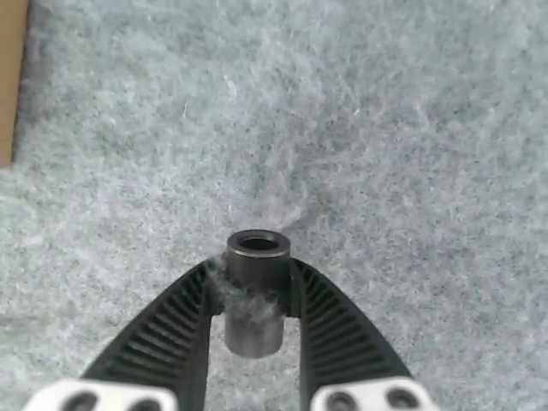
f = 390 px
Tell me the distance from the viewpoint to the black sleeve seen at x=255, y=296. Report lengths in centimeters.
11.5
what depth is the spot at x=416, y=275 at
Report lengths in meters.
0.160
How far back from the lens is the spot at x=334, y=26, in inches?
5.7
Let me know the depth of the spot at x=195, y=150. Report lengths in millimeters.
153
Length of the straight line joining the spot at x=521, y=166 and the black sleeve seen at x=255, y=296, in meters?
0.116
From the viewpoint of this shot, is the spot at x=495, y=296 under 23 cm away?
yes
